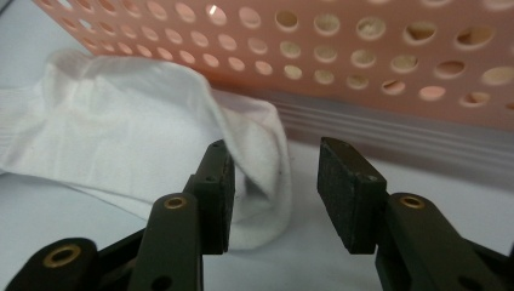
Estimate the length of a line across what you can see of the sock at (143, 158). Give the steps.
Real size ≈ 8.0 cm
Edges: (126, 209), (176, 64)
Apparent size = √((176 − 126)² + (209 − 64)²) = 153 px
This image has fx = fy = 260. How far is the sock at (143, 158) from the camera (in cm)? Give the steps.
Depth = focal length × real size ÷ apparent size = 260 × 8.0 ÷ 153 = 13.6 cm
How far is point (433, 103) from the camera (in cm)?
11.7
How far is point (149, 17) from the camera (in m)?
0.12
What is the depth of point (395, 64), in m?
0.10
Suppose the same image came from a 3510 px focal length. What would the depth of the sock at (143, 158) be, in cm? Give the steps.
Depth = focal length × real size ÷ apparent size = 3510 × 8.0 ÷ 153 = 183.5 cm
